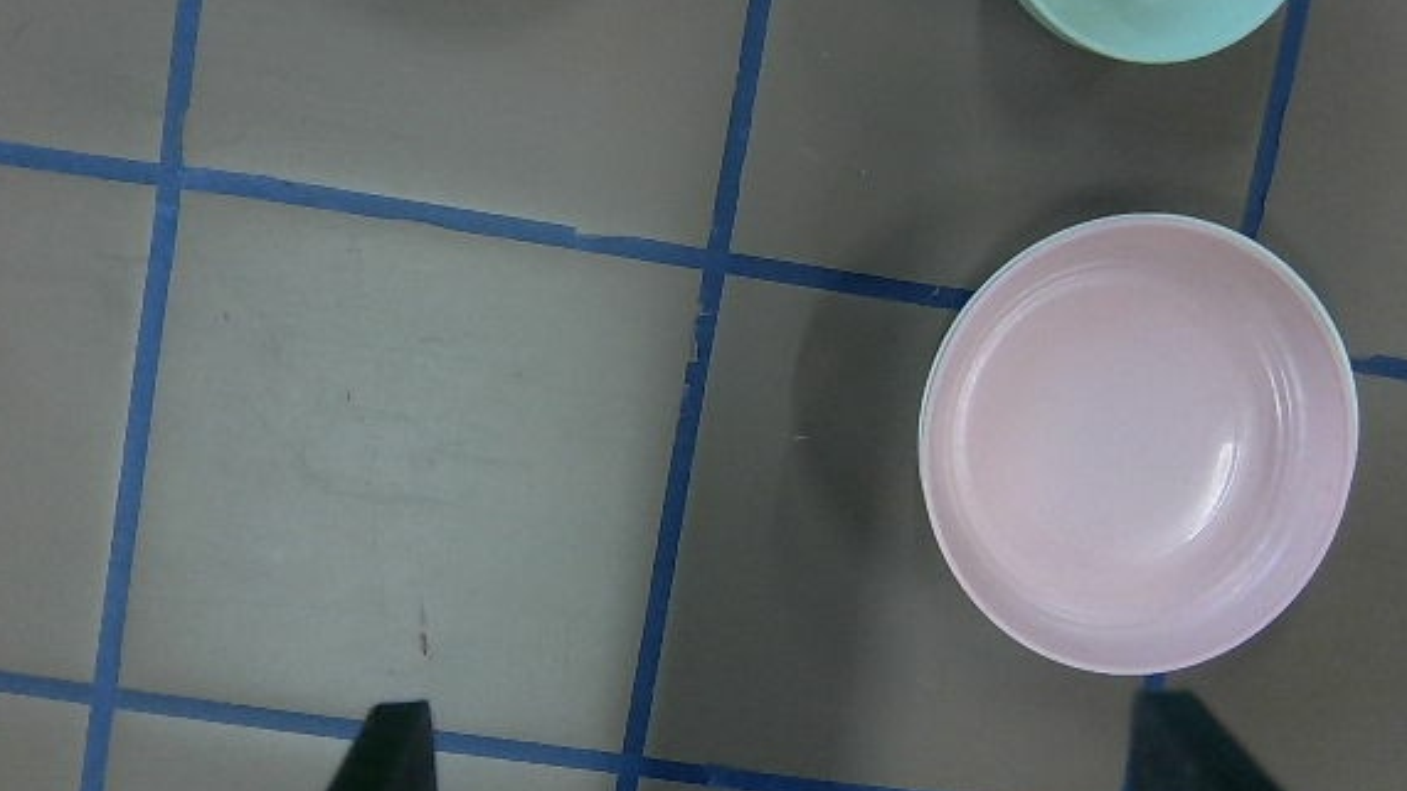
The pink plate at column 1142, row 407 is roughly 0.198m across.
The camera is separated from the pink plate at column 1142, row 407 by 0.530m.
